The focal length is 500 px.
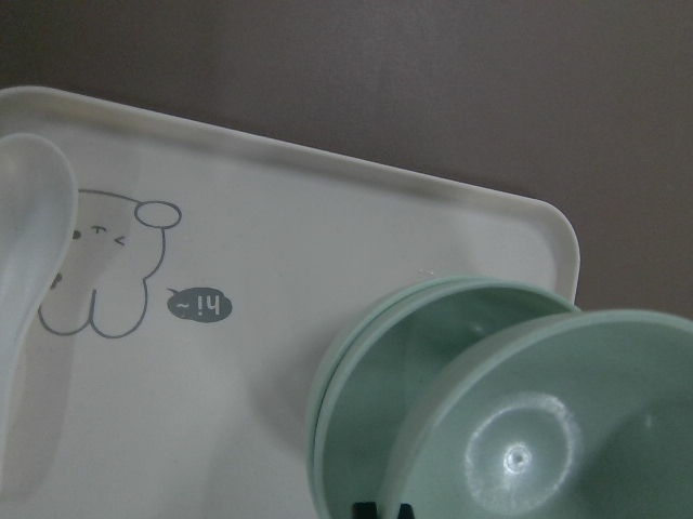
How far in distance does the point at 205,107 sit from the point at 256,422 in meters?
0.148

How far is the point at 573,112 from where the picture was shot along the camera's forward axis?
0.292 metres

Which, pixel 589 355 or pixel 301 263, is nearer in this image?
pixel 589 355

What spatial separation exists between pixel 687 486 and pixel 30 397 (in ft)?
0.843

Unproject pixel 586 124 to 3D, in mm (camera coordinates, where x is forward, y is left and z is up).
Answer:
(296, -141, 81)

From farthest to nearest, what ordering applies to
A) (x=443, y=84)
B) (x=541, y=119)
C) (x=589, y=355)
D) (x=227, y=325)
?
1. (x=541, y=119)
2. (x=443, y=84)
3. (x=227, y=325)
4. (x=589, y=355)

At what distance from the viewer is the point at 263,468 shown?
0.241m

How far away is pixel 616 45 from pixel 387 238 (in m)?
0.189

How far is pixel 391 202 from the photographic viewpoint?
25.6 cm

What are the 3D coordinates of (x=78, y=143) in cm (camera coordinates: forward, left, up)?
(20.9, 11.1, 5.0)

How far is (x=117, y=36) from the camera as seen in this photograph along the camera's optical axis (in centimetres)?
21.3

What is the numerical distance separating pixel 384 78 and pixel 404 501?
0.633 ft

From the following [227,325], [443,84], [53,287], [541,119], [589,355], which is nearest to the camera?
[589,355]

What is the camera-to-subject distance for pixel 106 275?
0.703ft

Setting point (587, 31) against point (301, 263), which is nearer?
point (301, 263)

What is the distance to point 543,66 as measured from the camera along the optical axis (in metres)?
0.283

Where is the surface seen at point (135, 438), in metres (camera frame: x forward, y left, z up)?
(0.221, 0.093, -0.078)

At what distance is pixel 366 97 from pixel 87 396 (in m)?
0.188

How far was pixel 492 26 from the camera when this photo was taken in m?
0.271

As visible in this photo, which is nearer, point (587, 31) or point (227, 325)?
point (227, 325)

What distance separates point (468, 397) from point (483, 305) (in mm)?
57

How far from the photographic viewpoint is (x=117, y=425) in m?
0.219

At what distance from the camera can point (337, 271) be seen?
0.815 feet
